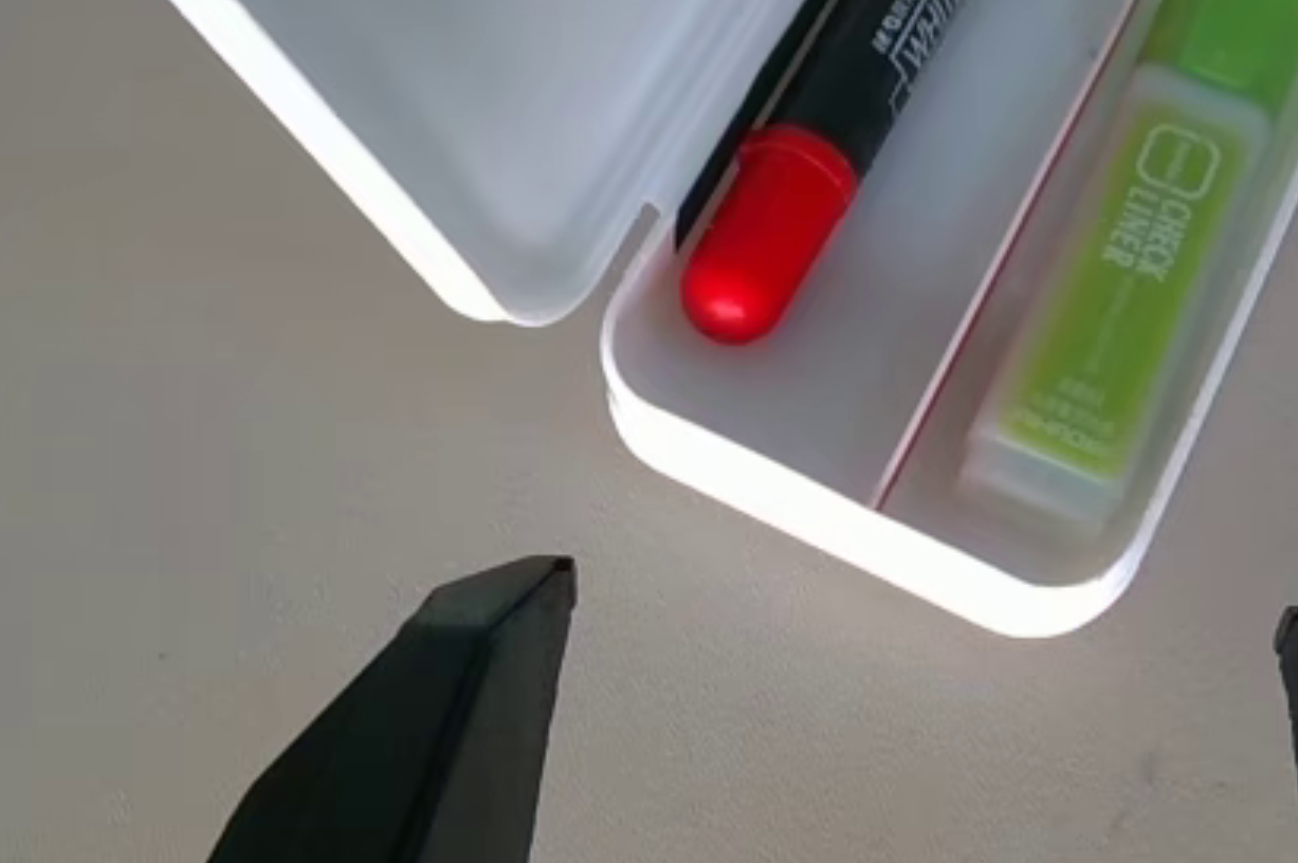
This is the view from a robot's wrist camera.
The red cap is roughly 16 millimetres across.
Measured end to end, the red cap is approximately 35 millimetres.
